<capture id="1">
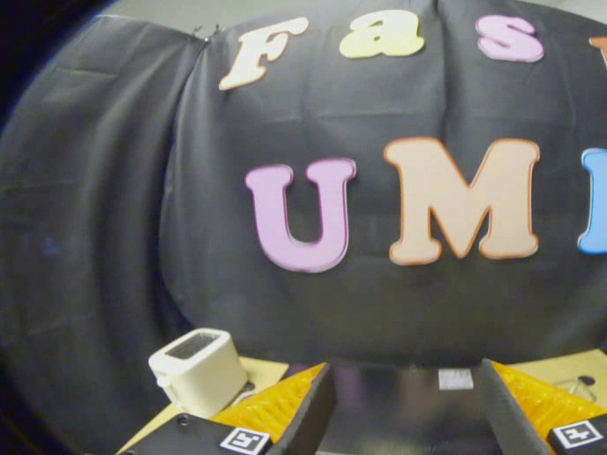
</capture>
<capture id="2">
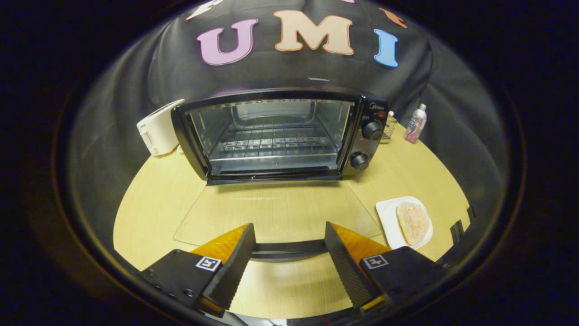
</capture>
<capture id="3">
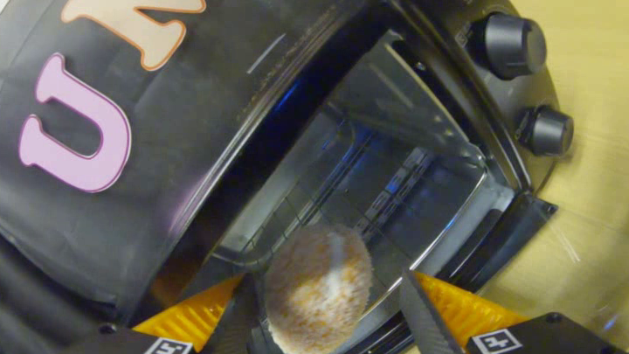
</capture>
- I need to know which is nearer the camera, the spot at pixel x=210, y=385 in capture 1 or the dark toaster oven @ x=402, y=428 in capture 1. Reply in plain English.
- The dark toaster oven @ x=402, y=428 in capture 1 is nearer.
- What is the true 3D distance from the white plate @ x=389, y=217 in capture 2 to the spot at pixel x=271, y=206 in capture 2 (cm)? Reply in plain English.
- About 22.8cm.
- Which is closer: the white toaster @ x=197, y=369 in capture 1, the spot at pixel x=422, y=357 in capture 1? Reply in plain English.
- The white toaster @ x=197, y=369 in capture 1 is in front.
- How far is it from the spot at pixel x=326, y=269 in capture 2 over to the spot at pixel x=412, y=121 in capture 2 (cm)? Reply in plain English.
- approx 65.9cm
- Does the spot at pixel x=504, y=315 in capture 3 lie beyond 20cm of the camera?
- no
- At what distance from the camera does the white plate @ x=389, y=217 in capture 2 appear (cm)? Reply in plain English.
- It's roughly 22.6cm from the lens.
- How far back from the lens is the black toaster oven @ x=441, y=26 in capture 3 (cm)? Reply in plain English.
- Roughly 9.0cm.
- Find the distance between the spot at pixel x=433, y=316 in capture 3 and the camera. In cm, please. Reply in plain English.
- About 9.3cm.
